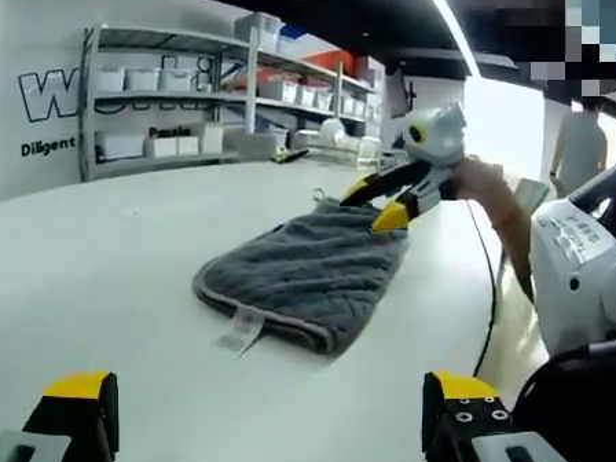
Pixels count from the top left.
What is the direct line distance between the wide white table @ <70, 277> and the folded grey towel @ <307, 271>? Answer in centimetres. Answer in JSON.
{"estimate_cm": 28.7}
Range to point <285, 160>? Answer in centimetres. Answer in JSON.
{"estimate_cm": 150.3}
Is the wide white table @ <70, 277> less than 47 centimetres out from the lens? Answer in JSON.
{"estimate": true}
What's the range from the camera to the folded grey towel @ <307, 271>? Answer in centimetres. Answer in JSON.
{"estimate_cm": 30.0}
